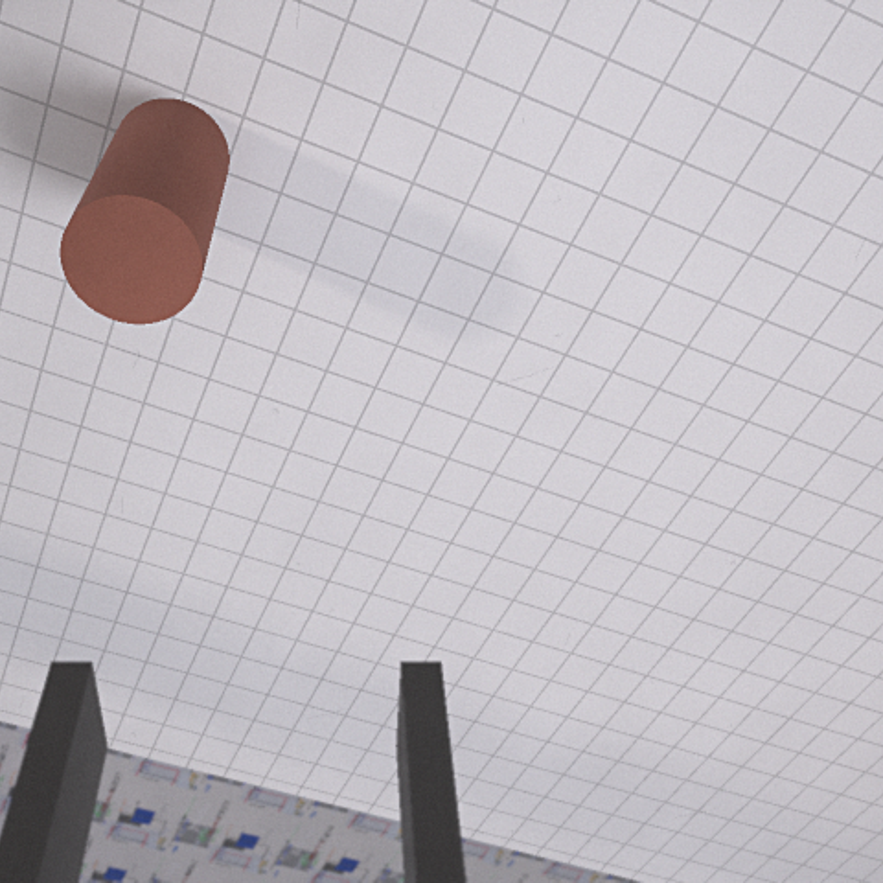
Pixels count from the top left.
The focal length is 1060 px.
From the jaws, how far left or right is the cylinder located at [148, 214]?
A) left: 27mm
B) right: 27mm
A
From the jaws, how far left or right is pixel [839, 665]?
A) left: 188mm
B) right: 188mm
B
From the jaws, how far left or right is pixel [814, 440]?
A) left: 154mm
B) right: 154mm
B
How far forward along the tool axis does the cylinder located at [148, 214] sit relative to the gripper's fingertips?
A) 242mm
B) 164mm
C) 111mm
C
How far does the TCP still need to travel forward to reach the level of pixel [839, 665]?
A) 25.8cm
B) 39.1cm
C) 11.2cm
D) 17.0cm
D
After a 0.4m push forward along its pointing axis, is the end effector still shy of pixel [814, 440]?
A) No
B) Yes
A
